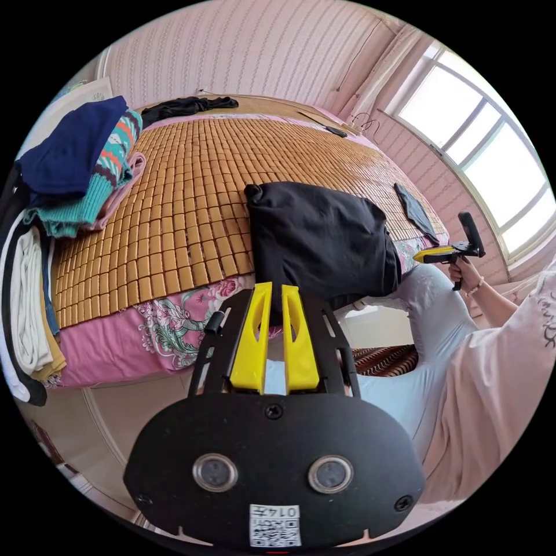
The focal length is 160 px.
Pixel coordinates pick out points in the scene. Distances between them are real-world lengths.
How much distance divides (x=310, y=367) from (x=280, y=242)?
0.314 metres

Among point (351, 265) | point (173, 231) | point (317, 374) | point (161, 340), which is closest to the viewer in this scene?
point (317, 374)

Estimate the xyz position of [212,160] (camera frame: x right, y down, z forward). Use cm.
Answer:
(-22.1, -40.2, 42.1)

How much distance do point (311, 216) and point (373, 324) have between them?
1.117m

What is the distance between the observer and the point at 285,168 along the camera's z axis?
0.500 m

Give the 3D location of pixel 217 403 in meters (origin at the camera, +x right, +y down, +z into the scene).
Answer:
(-0.022, 0.043, 0.047)

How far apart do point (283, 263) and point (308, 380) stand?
29.0 cm

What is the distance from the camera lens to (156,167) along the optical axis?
360 mm

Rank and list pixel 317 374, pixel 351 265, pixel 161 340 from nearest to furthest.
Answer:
pixel 317 374, pixel 161 340, pixel 351 265

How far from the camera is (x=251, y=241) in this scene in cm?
33.9

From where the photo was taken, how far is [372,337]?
108.4 centimetres

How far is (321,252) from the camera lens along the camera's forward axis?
0.362 metres

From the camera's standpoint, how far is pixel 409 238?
1.862 feet

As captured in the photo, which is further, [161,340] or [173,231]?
[173,231]

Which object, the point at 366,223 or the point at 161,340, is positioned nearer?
the point at 161,340

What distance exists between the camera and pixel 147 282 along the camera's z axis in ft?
0.819

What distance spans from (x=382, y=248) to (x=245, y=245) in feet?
1.289

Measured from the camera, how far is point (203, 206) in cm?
34.1

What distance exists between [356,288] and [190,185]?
527 mm

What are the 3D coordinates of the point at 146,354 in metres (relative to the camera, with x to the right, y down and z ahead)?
(-0.245, 0.132, 0.223)

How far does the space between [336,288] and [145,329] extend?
41.4 centimetres

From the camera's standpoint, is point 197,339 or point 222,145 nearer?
point 197,339

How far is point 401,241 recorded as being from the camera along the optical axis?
534mm
